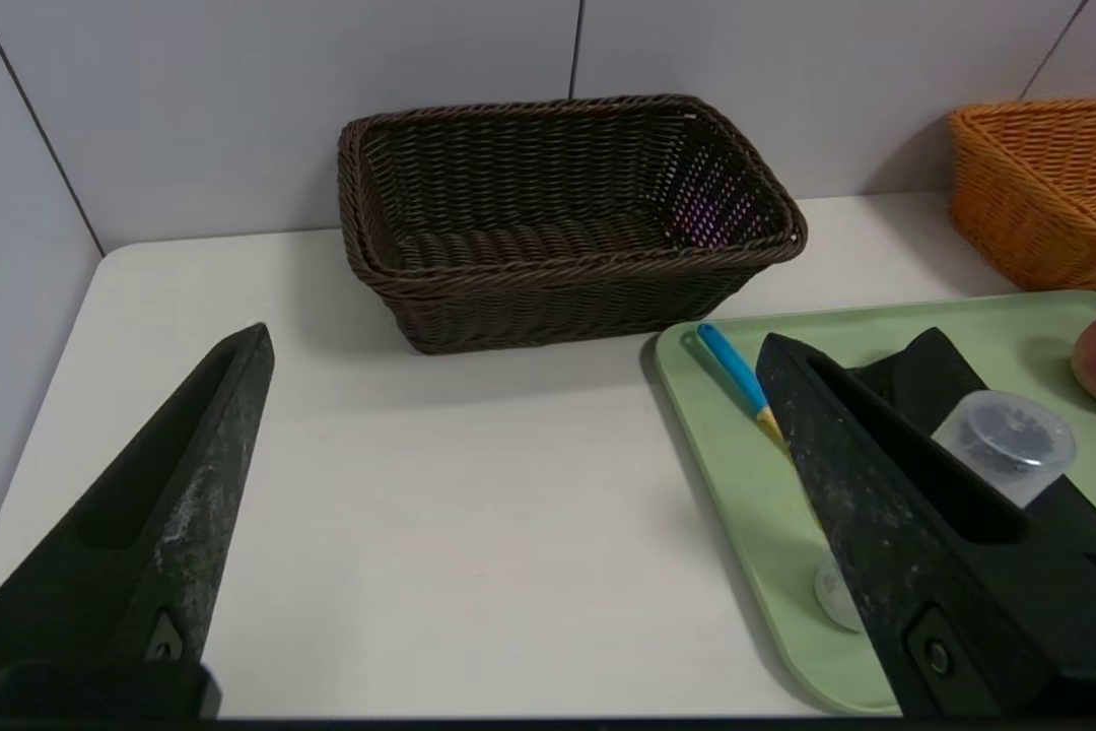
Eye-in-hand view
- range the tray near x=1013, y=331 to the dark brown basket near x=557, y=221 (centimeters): 35.7
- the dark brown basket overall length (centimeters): 29.4
